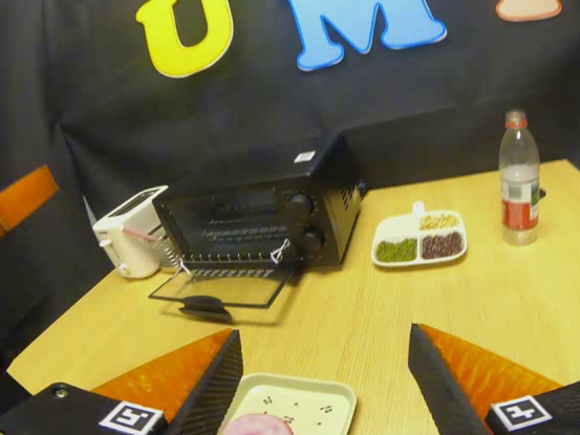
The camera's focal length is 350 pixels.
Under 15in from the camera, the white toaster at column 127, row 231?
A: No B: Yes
A
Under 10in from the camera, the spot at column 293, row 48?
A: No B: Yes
A
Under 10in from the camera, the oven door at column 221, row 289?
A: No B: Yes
A
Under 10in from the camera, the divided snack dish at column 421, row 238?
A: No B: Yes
A
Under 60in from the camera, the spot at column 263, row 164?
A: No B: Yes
B
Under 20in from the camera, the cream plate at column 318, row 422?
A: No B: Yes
B
